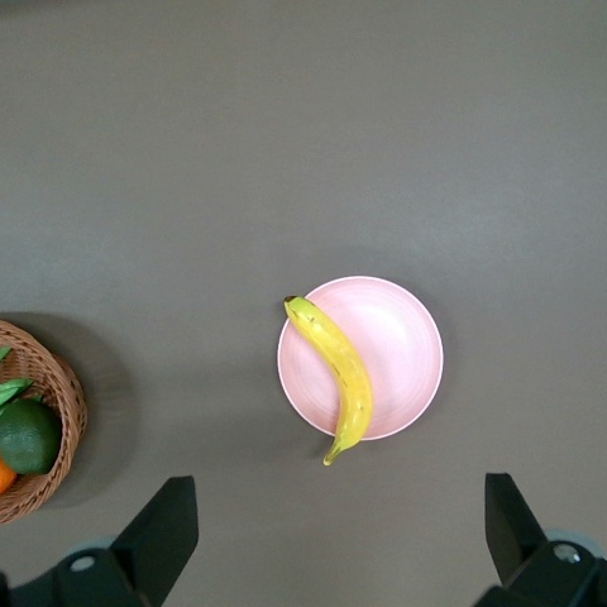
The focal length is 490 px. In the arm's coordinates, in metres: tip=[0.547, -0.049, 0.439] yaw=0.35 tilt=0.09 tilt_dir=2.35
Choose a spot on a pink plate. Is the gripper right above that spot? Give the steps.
Pink plate: at (393, 334)
Spot straight below the gripper: (374, 341)
Gap right in the image ~ 0.023 m
Gap up in the image ~ 0.009 m
Image right, in the arm's axes = (cos(yaw), sin(yaw)) = (cos(0.35), sin(0.35)) = (0.939, 0.343)
Image up, in the arm's axes = (-sin(yaw), cos(yaw)) = (-0.343, 0.939)
Move = gap right * image right + gap up * image up = 0.023 * (0.939, 0.343) + 0.009 * (-0.343, 0.939) = (0.019, 0.016) m
New position = tip + move = (0.547, -0.049) + (0.019, 0.016) = (0.566, -0.033) m
Distance to move = sqrt(0.019**2 + 0.016**2) = 0.025 m
Lined up (within 0.02 m)? 0.025 >= 0.02, so no
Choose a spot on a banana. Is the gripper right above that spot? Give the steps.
Banana: at (318, 329)
Spot straight below the gripper: (374, 341)
Gap right in the image ~ -0.062 m
Gap up in the image ~ 0.019 m
Image right, in the arm's axes = (cos(yaw), sin(yaw)) = (cos(0.35), sin(0.35)) = (0.939, 0.343)
Image up, in the arm's axes = (-sin(yaw), cos(yaw)) = (-0.343, 0.939)
Move = gap right * image right + gap up * image up = -0.062 * (0.939, 0.343) + 0.019 * (-0.343, 0.939) = (-0.065, -0.003) m
New position = tip + move = (0.547, -0.049) + (-0.065, -0.003) = (0.482, -0.052) m
Distance to move = sqrt((-0.065)**2 + (-0.003)**2) = 0.065 m
Lined up (within 0.02 m)? 0.065 >= 0.02, so no
